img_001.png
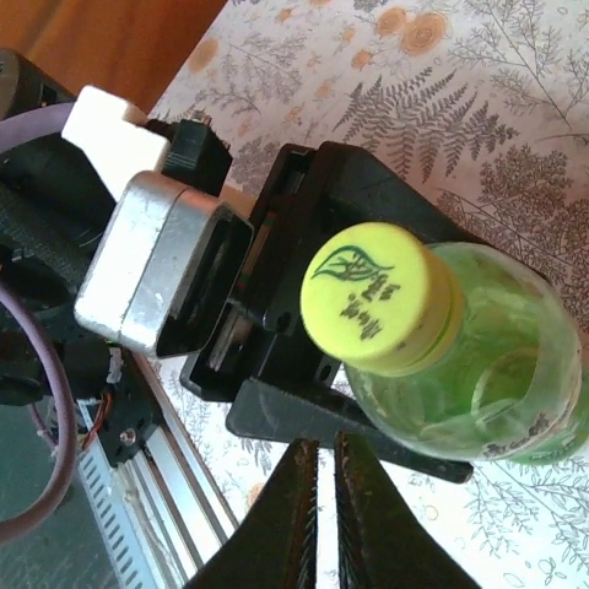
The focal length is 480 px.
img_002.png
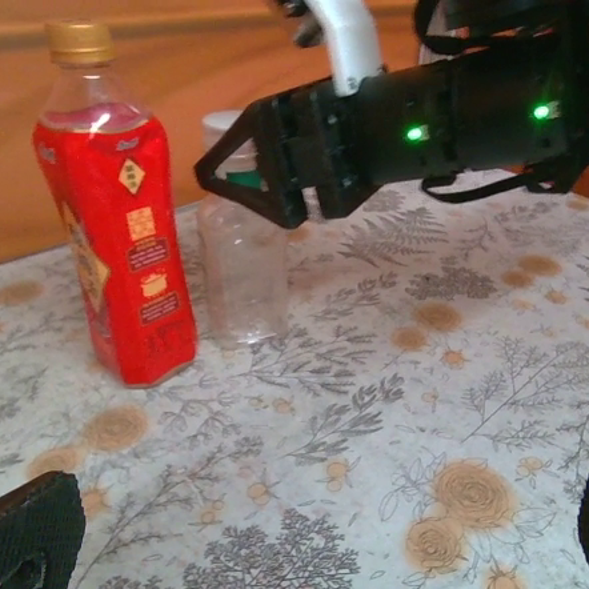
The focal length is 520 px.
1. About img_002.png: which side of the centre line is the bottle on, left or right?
left
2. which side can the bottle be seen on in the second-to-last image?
right
